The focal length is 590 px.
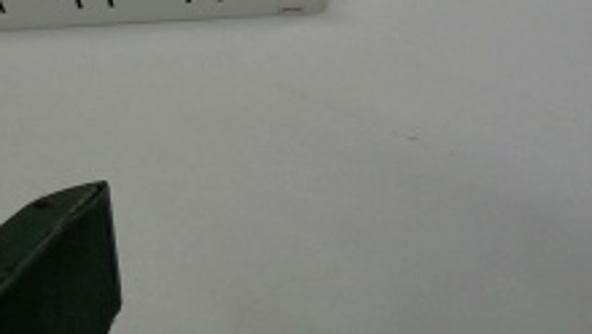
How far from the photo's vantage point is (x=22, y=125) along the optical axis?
0.206m

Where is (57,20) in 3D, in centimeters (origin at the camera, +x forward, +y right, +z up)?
(24.2, -9.7, 6.0)

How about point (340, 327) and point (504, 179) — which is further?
point (504, 179)

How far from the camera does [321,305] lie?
153 mm

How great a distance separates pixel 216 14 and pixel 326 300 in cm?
13.8

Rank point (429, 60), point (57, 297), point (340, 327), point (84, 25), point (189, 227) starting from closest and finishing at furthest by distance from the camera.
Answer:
point (57, 297)
point (340, 327)
point (189, 227)
point (429, 60)
point (84, 25)

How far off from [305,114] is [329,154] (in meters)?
0.021

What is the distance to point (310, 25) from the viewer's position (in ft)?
0.779

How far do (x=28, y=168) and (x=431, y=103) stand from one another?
5.37 inches

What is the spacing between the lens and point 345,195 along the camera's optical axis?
177 millimetres

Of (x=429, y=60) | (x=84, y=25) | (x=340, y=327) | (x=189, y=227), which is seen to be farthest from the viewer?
(x=84, y=25)

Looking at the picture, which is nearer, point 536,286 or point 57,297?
point 57,297

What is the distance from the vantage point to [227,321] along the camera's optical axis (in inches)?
5.96

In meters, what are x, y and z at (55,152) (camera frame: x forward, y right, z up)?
(0.196, -0.079, 0.005)

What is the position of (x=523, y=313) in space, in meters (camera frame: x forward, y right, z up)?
(0.148, 0.059, -0.038)

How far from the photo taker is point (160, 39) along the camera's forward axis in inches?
9.32

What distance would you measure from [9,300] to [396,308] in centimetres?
10.5

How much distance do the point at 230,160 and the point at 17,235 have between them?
115mm

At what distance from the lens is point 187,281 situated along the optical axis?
0.526 ft

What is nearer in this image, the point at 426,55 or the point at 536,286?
the point at 536,286

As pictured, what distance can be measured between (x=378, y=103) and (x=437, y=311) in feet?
0.265

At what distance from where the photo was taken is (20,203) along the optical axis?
182 mm

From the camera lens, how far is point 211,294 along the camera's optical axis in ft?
0.515
